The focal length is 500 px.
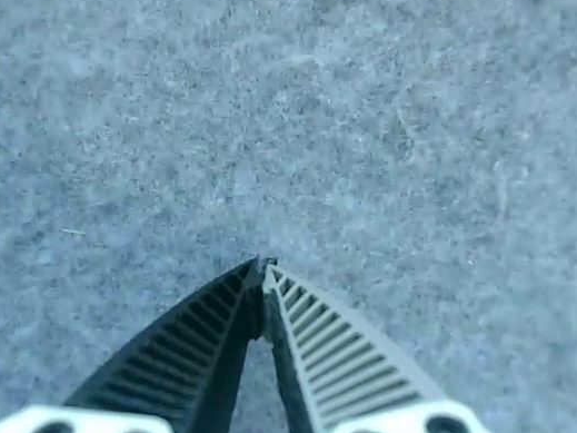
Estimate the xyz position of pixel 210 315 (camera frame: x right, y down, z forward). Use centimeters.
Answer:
(-1.6, 2.1, 10.7)

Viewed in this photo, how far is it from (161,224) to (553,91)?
0.106 metres

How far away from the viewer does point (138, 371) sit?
9.0 centimetres

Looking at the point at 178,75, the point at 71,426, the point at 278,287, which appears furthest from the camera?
the point at 178,75

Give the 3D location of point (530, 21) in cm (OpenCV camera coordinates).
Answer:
(6.1, -4.9, 12.7)

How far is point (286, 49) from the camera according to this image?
0.132 metres

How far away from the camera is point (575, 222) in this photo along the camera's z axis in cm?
12.5

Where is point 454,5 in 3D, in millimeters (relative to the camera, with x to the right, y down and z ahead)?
(43, -55, 129)

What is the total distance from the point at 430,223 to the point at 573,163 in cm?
3.8

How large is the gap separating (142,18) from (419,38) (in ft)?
0.245

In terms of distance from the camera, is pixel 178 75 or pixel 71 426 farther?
pixel 178 75

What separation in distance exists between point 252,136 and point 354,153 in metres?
0.027

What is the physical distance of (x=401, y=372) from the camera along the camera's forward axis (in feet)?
0.282

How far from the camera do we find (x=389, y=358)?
0.089 m

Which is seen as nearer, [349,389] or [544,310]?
[349,389]

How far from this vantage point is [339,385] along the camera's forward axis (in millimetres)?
85

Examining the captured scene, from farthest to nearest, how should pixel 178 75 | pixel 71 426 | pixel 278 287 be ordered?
pixel 178 75 → pixel 278 287 → pixel 71 426

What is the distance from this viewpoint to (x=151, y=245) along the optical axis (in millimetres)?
135

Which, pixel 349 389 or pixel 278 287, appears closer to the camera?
pixel 349 389

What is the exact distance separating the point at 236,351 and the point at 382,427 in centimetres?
4.2

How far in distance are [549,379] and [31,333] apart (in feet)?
0.439

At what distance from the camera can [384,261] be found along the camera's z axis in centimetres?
12.9

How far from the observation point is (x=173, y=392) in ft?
0.284
